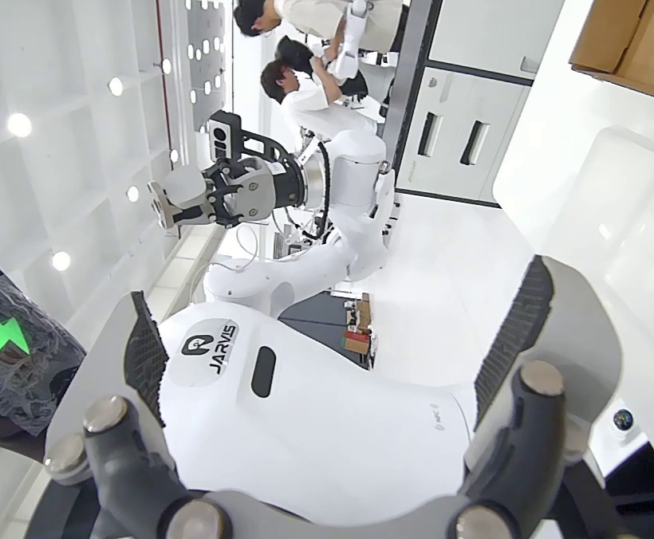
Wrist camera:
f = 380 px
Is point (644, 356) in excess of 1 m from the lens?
no

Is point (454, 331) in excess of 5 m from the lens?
no

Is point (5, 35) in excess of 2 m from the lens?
yes

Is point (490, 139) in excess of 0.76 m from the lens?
yes

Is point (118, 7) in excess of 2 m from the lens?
yes

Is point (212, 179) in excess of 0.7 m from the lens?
no

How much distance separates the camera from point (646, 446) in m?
0.749 m

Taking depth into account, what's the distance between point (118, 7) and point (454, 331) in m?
5.357 m

